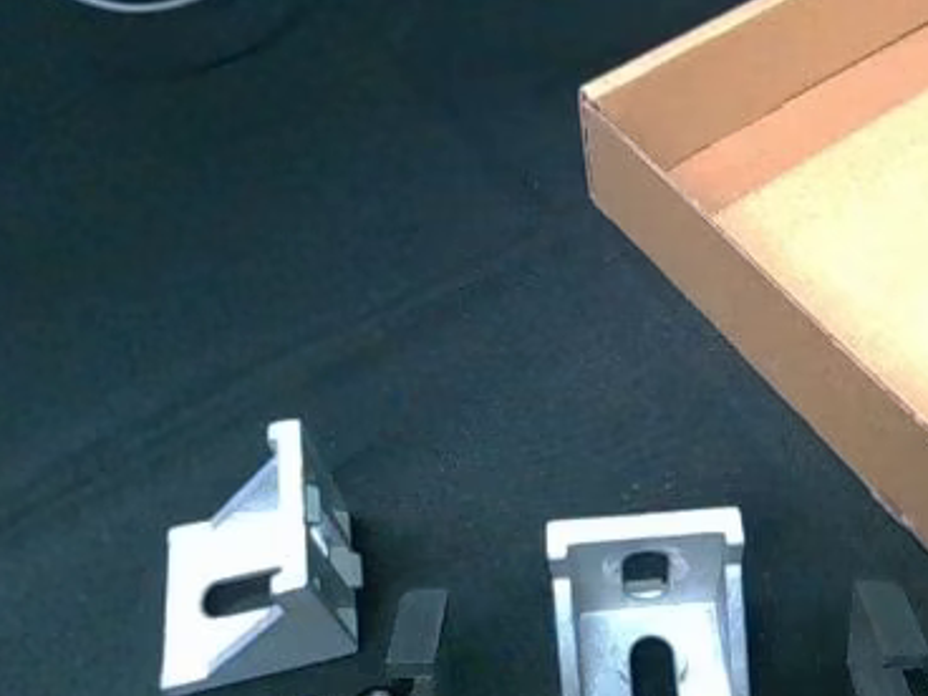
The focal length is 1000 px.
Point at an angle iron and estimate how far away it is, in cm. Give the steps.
Location: (649, 687)
Edge pixels: (560, 664), (744, 650)
Span in pixels = √((744 − 560)² + (664 − 650)²) = 185 px
Real span ≈ 3.4 cm
Distance from the camera = focal length × real span / span in pixels = 1000 × 3.4 / 185 = 18.4 cm
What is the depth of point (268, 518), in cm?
21.2
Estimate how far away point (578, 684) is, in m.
0.19
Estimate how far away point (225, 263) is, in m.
0.28
